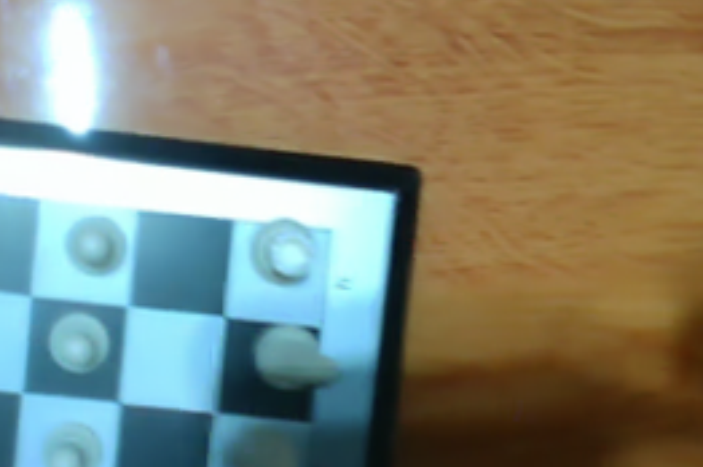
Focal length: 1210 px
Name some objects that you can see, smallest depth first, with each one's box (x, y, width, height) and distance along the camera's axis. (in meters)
- white chess piece: [252, 220, 65, 64], 0.262 m
- white chess piece: [48, 311, 62, 62], 0.267 m
- white chess piece: [67, 217, 59, 59], 0.272 m
- white chess piece: [255, 325, 86, 64], 0.272 m

